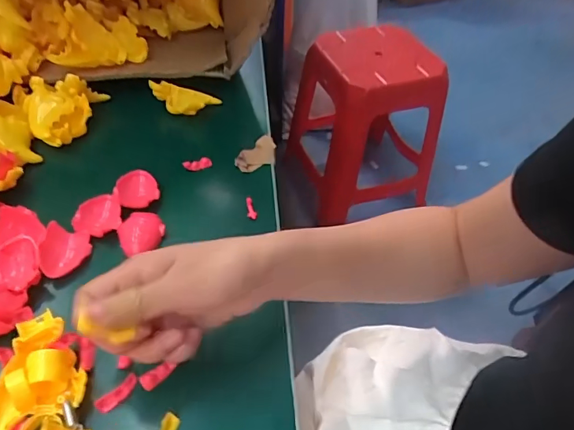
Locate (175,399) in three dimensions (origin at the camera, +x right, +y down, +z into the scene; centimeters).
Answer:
(-7.7, 12.7, 30.1)

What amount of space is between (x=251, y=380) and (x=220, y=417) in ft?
0.106

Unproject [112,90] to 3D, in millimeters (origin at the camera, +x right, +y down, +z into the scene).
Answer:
(-198, -141, 495)

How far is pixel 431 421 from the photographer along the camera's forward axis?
0.360 meters

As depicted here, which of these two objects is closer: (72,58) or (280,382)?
(280,382)

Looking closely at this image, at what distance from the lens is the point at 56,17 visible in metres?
0.503

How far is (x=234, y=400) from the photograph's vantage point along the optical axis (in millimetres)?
307

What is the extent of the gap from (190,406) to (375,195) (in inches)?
44.33

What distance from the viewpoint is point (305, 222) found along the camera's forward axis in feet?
4.424

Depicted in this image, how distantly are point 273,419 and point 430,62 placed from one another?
3.649 feet

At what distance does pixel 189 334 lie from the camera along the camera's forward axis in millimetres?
274

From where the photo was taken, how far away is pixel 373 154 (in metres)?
1.629

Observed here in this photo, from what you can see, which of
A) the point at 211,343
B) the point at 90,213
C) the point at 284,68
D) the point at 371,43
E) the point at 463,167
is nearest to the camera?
the point at 211,343

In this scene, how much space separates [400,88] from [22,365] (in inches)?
41.68

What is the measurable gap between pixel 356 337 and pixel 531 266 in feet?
0.664

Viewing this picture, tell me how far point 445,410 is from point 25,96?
51.6 cm

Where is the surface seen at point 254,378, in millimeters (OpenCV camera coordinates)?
(-23, 119, 315)

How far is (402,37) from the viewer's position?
1184 mm

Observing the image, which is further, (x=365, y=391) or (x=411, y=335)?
(x=411, y=335)

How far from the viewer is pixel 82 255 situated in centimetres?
35.9

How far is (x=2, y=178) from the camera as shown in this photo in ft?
1.259

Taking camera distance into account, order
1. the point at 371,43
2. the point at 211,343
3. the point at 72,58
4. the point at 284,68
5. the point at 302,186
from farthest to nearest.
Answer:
the point at 284,68 → the point at 302,186 → the point at 371,43 → the point at 72,58 → the point at 211,343

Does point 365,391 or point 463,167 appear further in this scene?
point 463,167
